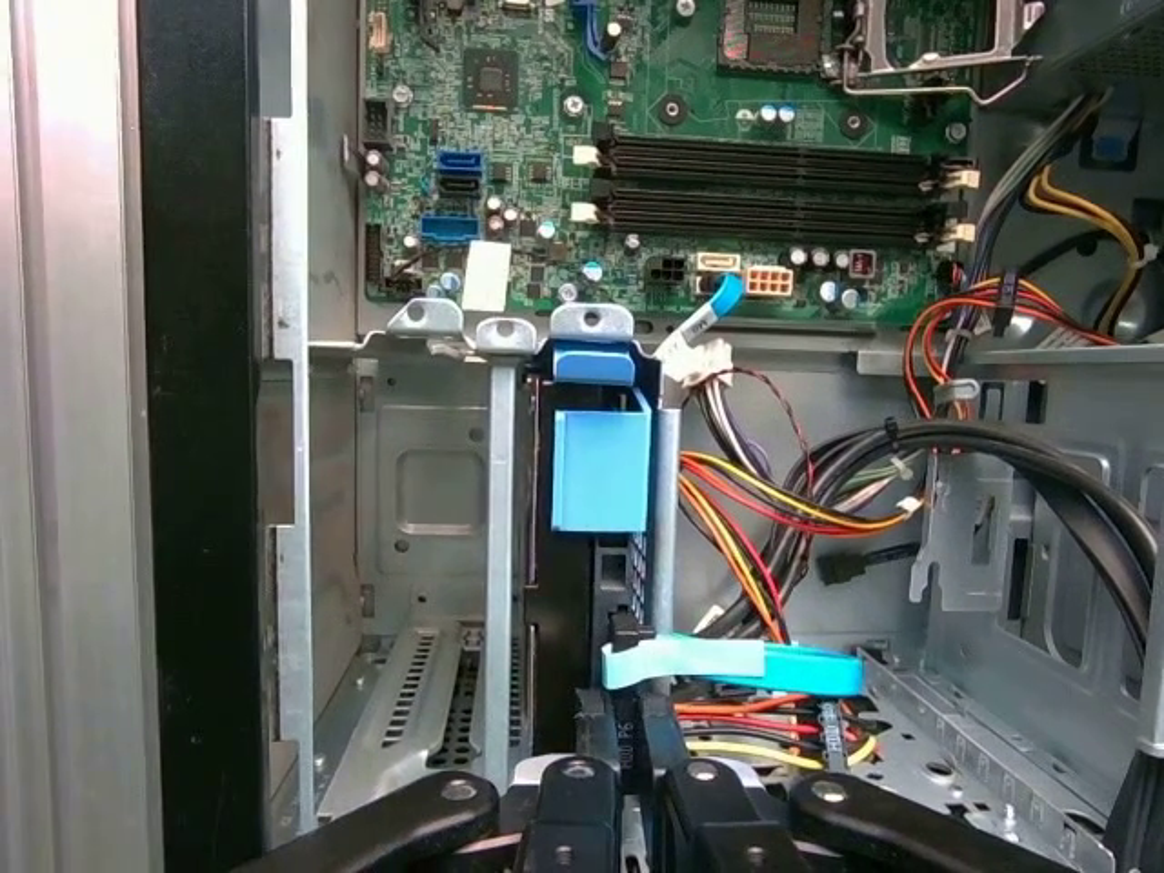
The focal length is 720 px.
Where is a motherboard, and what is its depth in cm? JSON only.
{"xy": [648, 146], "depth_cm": 27.9}
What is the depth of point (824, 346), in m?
0.310
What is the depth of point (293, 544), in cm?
14.0
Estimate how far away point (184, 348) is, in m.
0.128
